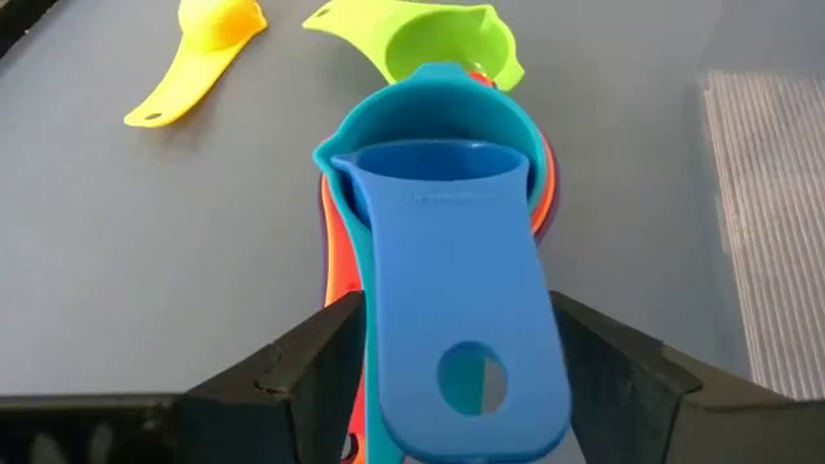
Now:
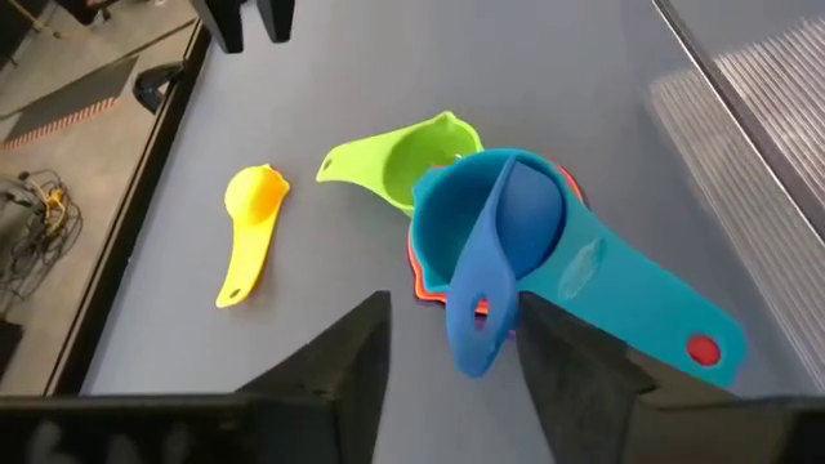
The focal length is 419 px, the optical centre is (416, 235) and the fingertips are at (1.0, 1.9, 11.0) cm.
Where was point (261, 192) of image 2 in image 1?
[229, 18]
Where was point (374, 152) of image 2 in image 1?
[384, 18]
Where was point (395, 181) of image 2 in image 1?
[400, 59]
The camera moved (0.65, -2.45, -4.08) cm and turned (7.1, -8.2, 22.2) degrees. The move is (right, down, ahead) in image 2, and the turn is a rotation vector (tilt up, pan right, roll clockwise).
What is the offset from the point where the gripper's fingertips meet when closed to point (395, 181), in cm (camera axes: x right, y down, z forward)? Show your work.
Match in image 1: (400, 59)
Lens distortion: small
With the camera's turn undone = (400, 59) rotated by (-7.1, 8.2, -22.2) degrees = (405, 124)
Shift in y = 124 - 181 = -57 px
Pixels from centre = 124 - 235 = -111 px
Depth = (focal length * move down - pixels from centre * move ahead) / shift = (419 * (-2.45) - (-111) * (-4.08)) / (-57) = (-1026.55 - 452.88) / (-57) = -1479.43 / (-57) = 26.0 cm
Right of the camera = (x - centre x) * depth / focal length = (395 - 416) * 26.0 / 419 = -1.3 cm
Down from the camera = (y - centre y) * depth / focal length = (181 - 235) * 26.0 / 419 = -3.4 cm
Offset = (right, down, depth) - fingertips = (-1.3, -3.4, 26.0) - (1.0, 1.9, 11.0) = (-2.3, -5.3, 15.0) cm
Would closing now pinch that exact spot? no
